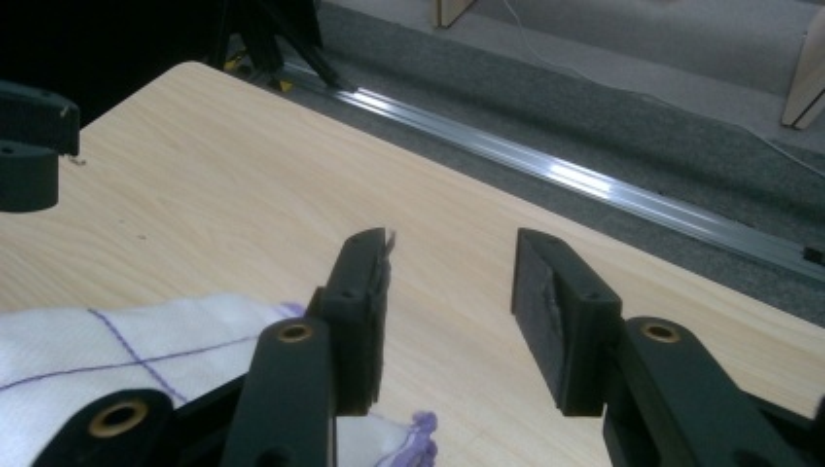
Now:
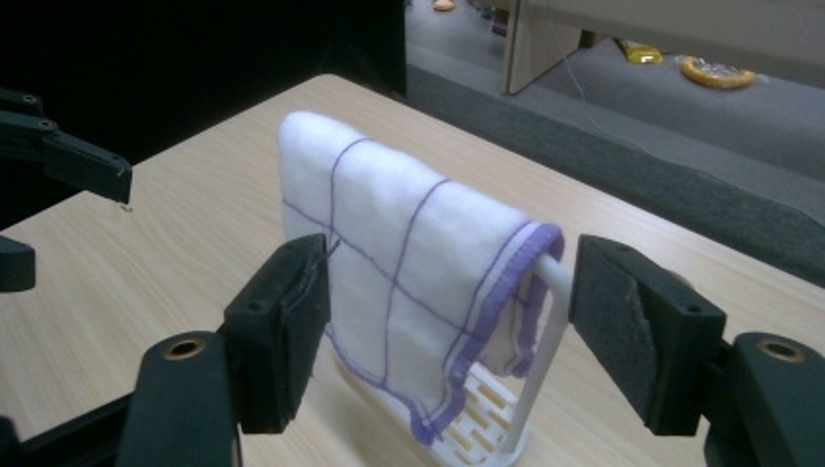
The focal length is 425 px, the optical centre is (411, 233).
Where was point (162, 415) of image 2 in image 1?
on the gripper
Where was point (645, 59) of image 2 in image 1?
out of view
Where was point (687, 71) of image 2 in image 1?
out of view
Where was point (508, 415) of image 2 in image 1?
out of view
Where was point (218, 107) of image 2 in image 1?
[104, 90]
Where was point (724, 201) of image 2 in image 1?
[670, 126]
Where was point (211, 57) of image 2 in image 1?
[74, 30]
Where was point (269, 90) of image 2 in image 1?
[163, 59]
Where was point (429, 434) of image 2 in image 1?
out of view
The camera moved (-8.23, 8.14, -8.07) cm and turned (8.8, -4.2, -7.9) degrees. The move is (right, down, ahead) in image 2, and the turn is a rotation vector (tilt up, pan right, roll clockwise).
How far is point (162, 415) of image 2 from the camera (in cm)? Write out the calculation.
Match in image 1: it moves with the camera, so can't triangulate
Estimated depth ≈ 5.1 cm
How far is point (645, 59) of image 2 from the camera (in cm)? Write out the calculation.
Match in image 1: out of view, so can't triangulate
Estimated depth ≈ 187.2 cm
